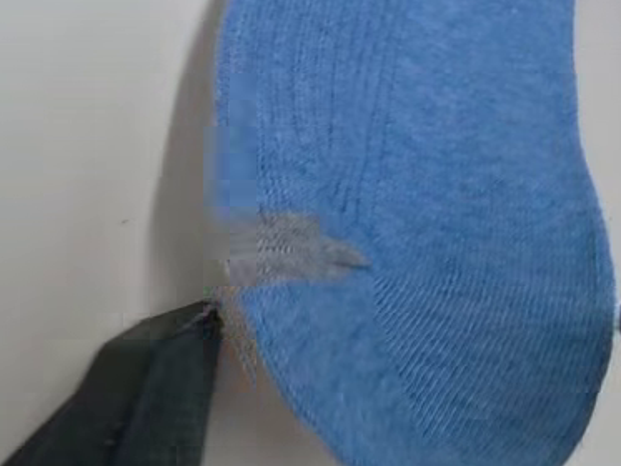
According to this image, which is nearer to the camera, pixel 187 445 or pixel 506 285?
pixel 187 445

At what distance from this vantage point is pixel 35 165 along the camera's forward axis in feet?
0.32

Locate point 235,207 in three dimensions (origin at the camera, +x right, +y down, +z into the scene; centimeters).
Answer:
(-1.1, -0.4, 9.8)

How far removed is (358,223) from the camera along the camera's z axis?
0.10 metres

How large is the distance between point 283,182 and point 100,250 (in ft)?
0.09

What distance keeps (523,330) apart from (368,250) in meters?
0.03

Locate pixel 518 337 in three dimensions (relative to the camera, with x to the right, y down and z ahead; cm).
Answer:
(3.4, 1.7, 10.6)

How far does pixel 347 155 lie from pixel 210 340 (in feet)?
0.12

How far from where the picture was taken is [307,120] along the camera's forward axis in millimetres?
107

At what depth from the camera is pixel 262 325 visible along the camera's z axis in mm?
88

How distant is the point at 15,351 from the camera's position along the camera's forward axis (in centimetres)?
8.7

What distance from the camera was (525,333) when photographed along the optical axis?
107 millimetres

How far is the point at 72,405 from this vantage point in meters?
0.07

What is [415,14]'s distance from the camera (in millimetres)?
125

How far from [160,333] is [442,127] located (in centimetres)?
6.5

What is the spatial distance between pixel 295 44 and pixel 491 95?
0.04 meters

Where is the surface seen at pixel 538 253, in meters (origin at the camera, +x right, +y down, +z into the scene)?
(0.041, 0.004, 0.115)

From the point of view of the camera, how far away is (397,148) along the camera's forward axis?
4.51 inches

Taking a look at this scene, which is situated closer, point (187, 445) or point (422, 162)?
point (187, 445)

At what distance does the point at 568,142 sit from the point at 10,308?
105 millimetres
